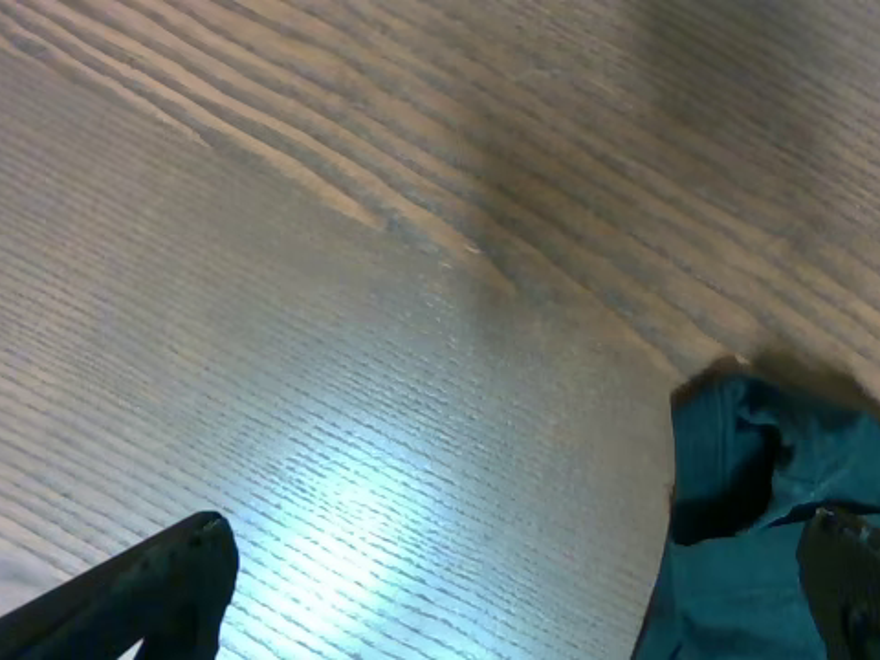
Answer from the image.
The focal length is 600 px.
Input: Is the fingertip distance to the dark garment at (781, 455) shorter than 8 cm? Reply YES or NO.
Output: NO
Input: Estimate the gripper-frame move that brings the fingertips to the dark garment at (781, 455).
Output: 9.7 cm to the right, 6.6 cm down and 10.6 cm forward
